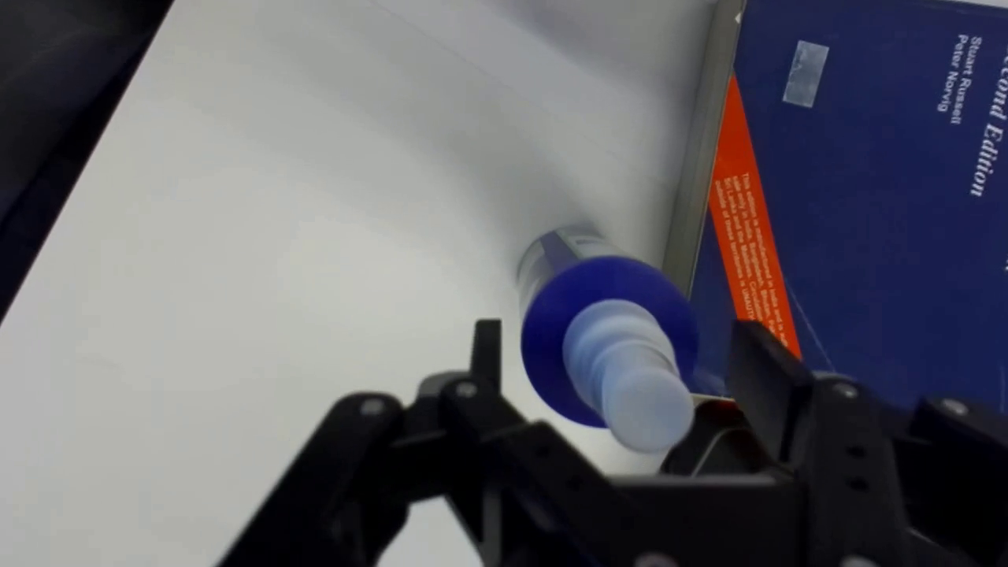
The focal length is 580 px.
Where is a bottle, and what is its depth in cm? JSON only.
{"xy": [607, 316], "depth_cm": 15.3}
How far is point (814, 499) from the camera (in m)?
0.083
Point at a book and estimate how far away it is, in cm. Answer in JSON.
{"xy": [845, 241], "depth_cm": 25.8}
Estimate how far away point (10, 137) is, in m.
0.531
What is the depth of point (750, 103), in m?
0.250
